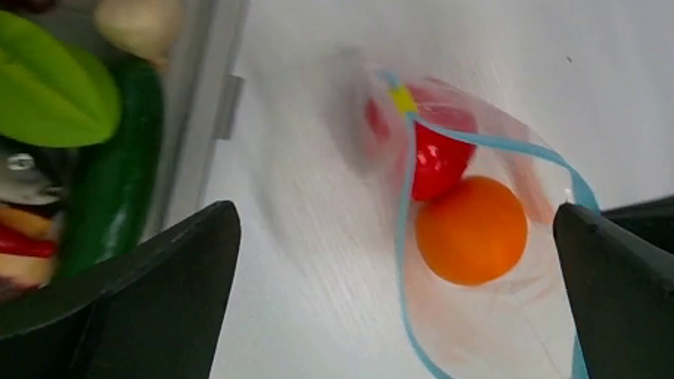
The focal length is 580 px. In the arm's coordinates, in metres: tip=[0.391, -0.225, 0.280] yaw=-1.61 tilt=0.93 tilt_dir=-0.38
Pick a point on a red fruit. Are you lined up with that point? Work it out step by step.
Red fruit: at (443, 158)
Going straight down, the gripper lands at: (246, 164)
Error right in the image ≈ 0.117 m
Error up in the image ≈ 0.007 m
Image right, in the arm's axes = (cos(yaw), sin(yaw)) = (cos(-1.61), sin(-1.61)) = (-0.039, -0.999)
Image up, in the arm's axes = (-sin(yaw), cos(yaw)) = (0.999, -0.039)
Move = error right × image right + error up × image up = 0.117 × (-0.039, -0.999) + 0.007 × (0.999, -0.039) = (0.002, -0.117) m
New position = tip + move = (0.391, -0.225) + (0.002, -0.117) = (0.393, -0.342) m
Length of the move = √(0.002² + (-0.117)²) = 0.117 m
Lined up (within 0.02 m)? 0.117 ≥ 0.02, so no
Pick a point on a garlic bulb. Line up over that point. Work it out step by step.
Garlic bulb: at (137, 16)
Going straight down, the gripper lands at: (246, 164)
Error right in the image ≈ -0.067 m
Error up in the image ≈ 0.086 m
Image right, in the arm's axes = (cos(yaw), sin(yaw)) = (cos(-1.61), sin(-1.61)) = (-0.039, -0.999)
Image up, in the arm's axes = (-sin(yaw), cos(yaw)) = (0.999, -0.039)
Move = error right × image right + error up × image up = -0.067 × (-0.039, -0.999) + 0.086 × (0.999, -0.039) = (0.089, 0.064) m
New position = tip + move = (0.391, -0.225) + (0.089, 0.064) = (0.480, -0.161) m
Length of the move = √(0.089² + 0.064²) = 0.110 m
Lined up before the move (within 0.02 m)? 0.110 ≥ 0.02, so no
